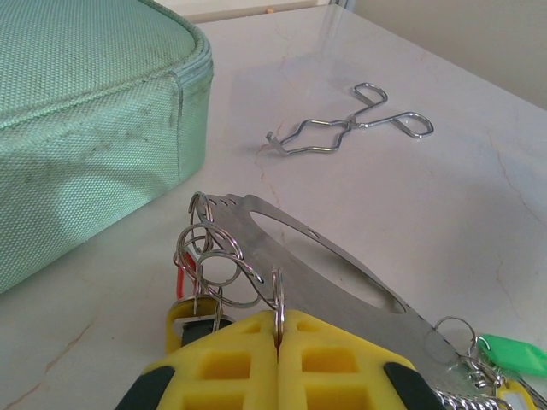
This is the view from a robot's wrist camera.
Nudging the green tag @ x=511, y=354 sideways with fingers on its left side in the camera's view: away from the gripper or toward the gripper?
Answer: away from the gripper
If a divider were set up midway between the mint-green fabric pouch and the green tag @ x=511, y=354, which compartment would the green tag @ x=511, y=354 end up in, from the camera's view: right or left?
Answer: right
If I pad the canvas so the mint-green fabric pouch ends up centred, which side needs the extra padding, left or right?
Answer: left
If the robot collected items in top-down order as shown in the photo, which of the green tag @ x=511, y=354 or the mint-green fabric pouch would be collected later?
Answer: the green tag
